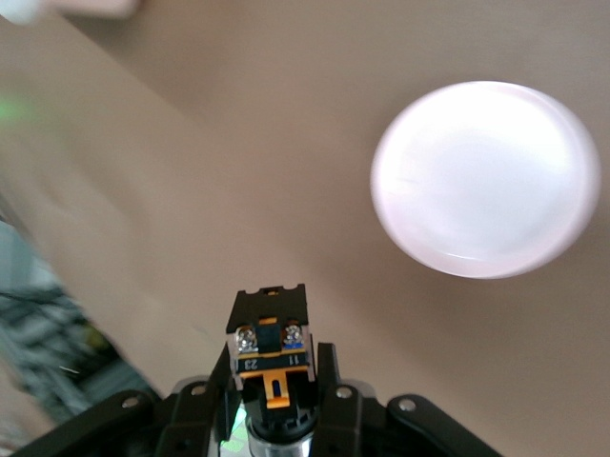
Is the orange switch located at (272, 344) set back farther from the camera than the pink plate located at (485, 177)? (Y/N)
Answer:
N
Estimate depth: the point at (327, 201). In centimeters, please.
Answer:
43.7 centimeters, roughly.
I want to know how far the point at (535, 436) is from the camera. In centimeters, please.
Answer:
Roughly 39.9 centimeters from the viewpoint.
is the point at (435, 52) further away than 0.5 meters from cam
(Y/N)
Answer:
N
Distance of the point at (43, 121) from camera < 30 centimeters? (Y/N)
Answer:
N
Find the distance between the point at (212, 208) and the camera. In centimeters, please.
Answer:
It's 53.2 centimeters away.
